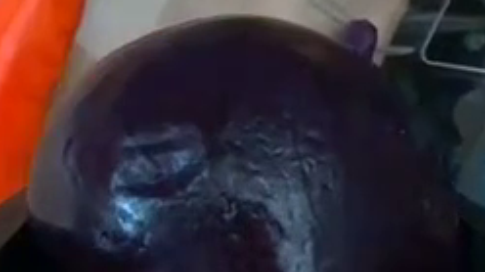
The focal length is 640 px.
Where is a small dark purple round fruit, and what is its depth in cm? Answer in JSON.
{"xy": [243, 198], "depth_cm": 7.3}
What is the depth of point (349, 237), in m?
0.072
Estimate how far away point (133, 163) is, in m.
0.077
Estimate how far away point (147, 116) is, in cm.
7.8
